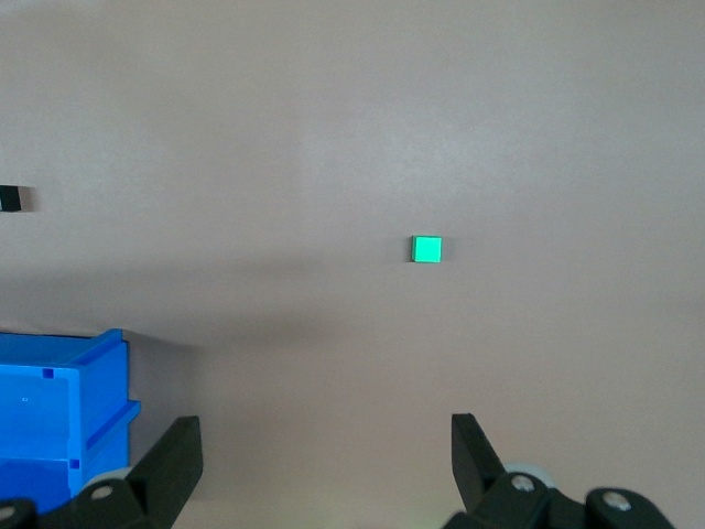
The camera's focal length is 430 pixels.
please estimate depth for pixel column 496, row 213
A) 9 cm
B) 33 cm
C) 63 cm
D) 17 cm
=> C
How far is the table seen at column 326, row 442 from where the picture was taken?
A) 42 cm
B) 110 cm
C) 68 cm
=> C
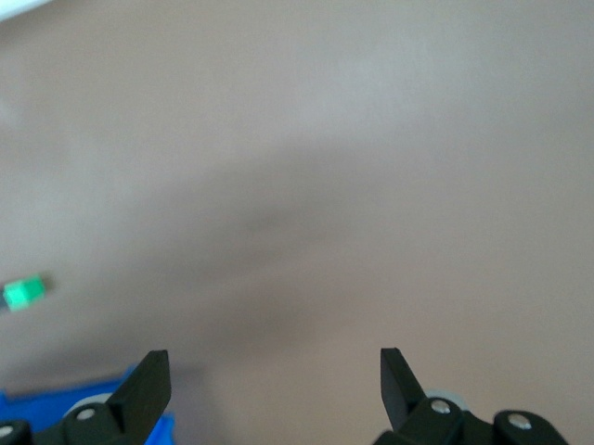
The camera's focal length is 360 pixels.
please estimate depth for the green cube seen at column 22, row 293
A) 91 cm
B) 59 cm
=> B
How far is pixel column 510, row 52 from where the picture was taken?
A) 49 cm
B) 28 cm
=> A
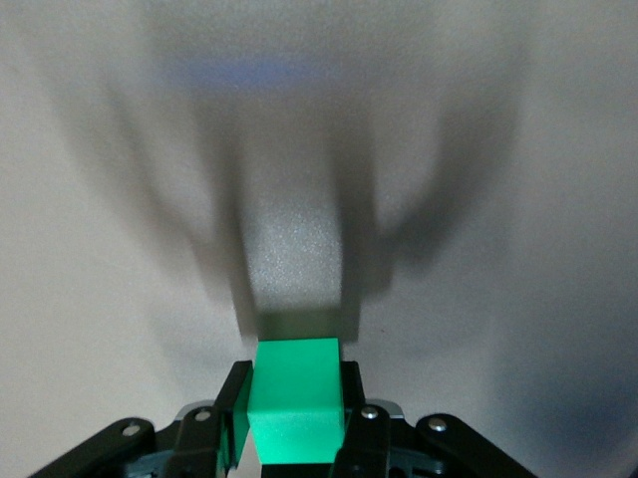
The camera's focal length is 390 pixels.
please estimate depth for the green cube seen at column 296, row 403
A) 14 cm
B) 6 cm
C) 9 cm
=> A
How far is pixel column 287, row 327 from where the picture was taken?
A) 17 cm
B) 35 cm
=> A
